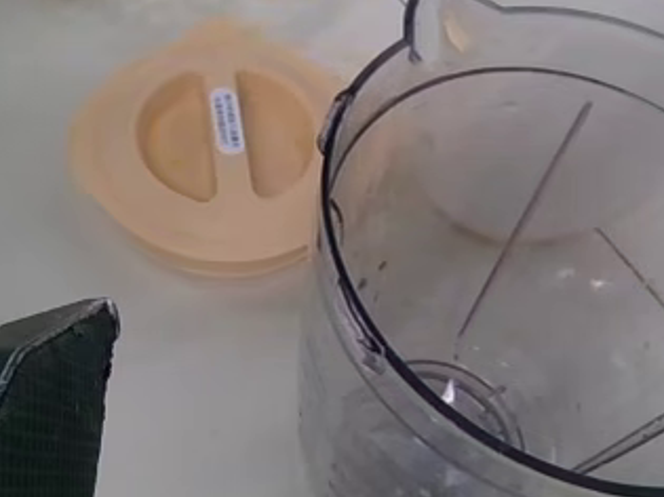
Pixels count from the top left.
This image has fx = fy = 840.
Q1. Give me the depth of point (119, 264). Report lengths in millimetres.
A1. It's roughly 328 mm from the lens.

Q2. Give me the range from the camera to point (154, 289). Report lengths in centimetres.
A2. 32.5 cm from the camera.

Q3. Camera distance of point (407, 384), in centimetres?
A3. I'd say 13.7 cm.

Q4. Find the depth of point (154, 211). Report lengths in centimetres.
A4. It's roughly 32.1 cm from the lens.

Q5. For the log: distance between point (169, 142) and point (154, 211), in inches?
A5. ~1.6 in

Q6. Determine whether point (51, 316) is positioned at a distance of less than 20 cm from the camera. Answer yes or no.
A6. Yes

